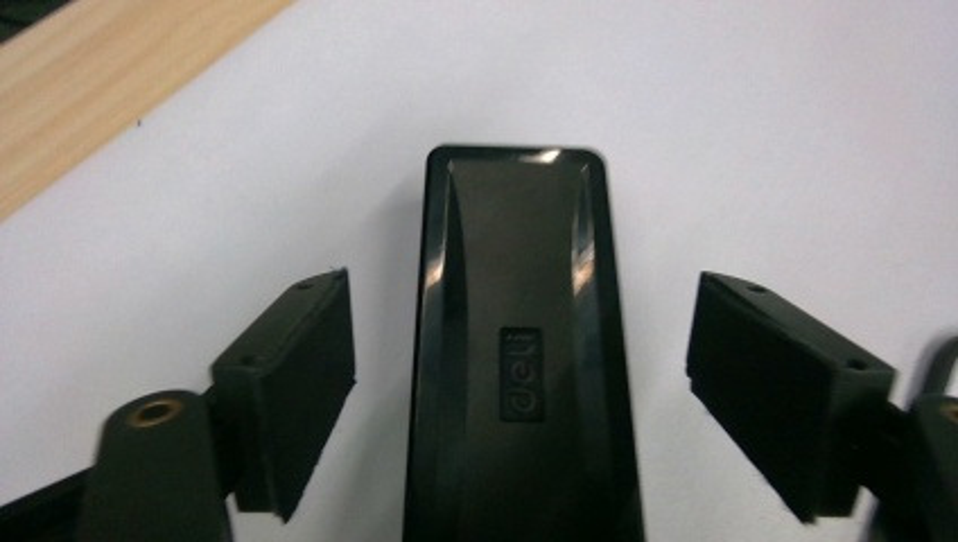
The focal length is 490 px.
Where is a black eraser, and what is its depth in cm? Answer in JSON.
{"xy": [520, 373], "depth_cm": 10.9}
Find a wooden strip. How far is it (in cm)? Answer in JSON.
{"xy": [100, 77], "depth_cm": 19.5}
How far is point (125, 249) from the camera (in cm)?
14.9
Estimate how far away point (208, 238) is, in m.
0.151
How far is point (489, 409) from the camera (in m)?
0.106
